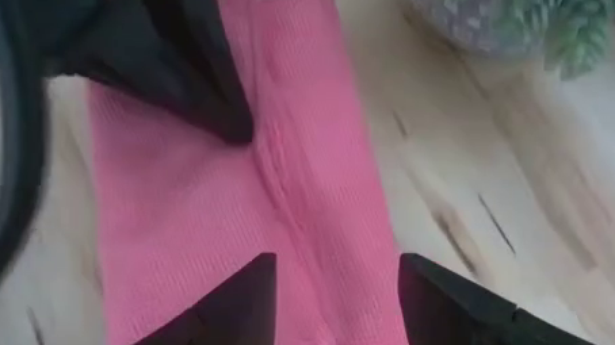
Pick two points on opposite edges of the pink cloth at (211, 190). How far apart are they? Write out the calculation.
True size ≈ 11.0 cm
Endpoints: (99, 205), (376, 169)
Apparent size = √((376 − 99)² + (205 − 169)²) = 279 px
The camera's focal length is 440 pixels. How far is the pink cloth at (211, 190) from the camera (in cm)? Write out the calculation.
Depth = focal length × true size ÷ apparent size = 440 × 11.0 ÷ 279 = 17.3 cm
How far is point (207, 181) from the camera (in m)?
0.172
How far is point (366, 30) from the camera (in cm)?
20.9
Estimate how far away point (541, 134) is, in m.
0.200
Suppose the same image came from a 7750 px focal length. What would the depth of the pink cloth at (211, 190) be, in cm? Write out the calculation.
Depth = focal length × true size ÷ apparent size = 7750 × 11.0 ÷ 279 = 305.6 cm
